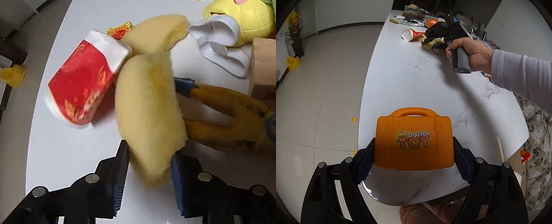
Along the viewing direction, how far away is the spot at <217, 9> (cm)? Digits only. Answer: 10.7
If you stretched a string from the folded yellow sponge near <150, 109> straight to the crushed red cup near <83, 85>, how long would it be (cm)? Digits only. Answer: 6.2
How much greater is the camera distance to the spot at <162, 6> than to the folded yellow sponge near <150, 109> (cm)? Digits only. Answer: 9.1
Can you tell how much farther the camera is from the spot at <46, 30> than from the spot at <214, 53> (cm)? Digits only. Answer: 202.2
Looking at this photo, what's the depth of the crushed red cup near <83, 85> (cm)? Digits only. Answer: 13.1
